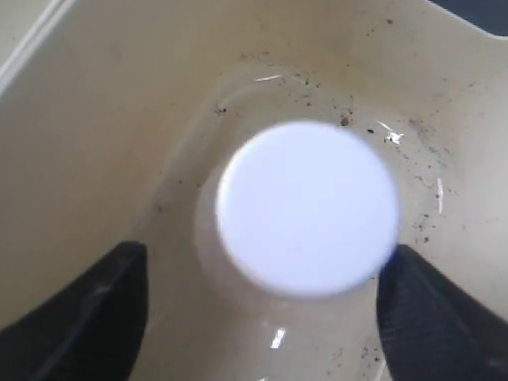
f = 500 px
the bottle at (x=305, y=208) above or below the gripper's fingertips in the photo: above
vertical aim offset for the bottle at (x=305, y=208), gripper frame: up 23 millimetres
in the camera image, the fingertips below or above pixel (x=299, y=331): above
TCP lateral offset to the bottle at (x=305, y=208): right 8 millimetres
